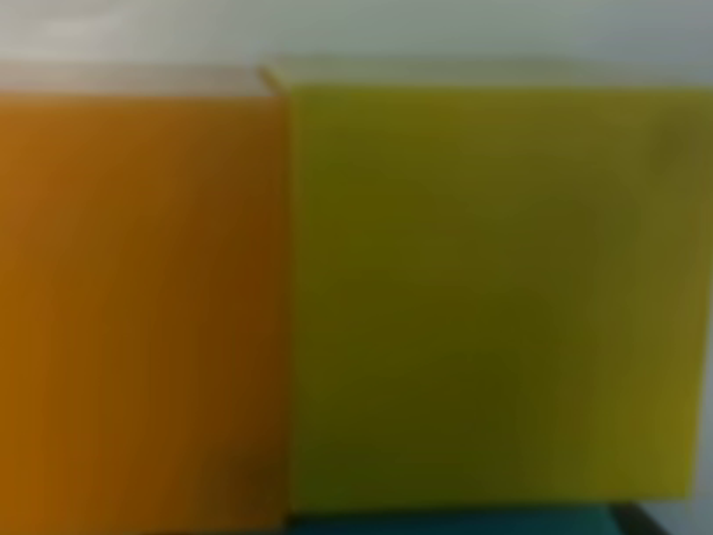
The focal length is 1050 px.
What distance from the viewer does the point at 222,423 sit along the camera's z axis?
0.10 m

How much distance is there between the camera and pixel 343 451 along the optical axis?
9.8cm

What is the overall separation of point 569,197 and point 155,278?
0.123ft

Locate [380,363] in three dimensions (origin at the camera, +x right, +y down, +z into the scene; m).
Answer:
(0.002, 0.009, 0.096)

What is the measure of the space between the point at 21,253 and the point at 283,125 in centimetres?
2.5

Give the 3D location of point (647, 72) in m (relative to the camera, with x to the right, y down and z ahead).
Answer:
(0.035, -0.023, 0.129)

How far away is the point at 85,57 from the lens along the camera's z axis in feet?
0.39

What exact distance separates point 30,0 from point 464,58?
0.05 m

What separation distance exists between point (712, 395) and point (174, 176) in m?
0.09

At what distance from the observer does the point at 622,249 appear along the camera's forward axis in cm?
9.8

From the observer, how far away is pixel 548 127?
94 millimetres

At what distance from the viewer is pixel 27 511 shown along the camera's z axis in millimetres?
95

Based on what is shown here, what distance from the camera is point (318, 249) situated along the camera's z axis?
0.09 meters

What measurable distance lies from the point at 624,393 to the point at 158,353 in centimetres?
4.4

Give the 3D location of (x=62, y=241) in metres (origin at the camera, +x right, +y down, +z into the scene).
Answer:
(-0.025, -0.002, 0.090)

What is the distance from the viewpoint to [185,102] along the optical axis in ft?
0.29

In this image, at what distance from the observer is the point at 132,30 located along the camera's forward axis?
0.12 meters
